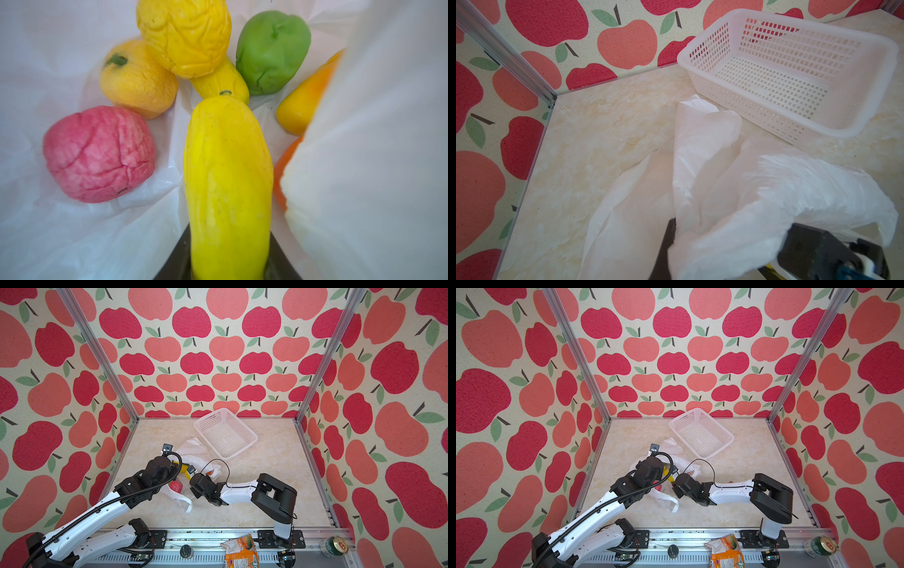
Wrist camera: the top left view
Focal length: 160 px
To pick up the green fruit near (271, 51), how wide is it across? The true width of the green fruit near (271, 51) is 6.2 cm.
Which of the wrinkled pink fruit near (99, 155) and the green fruit near (271, 51) is at the greater distance from the camera? Comparing how far the wrinkled pink fruit near (99, 155) and the green fruit near (271, 51) are from the camera, the farther is the green fruit.
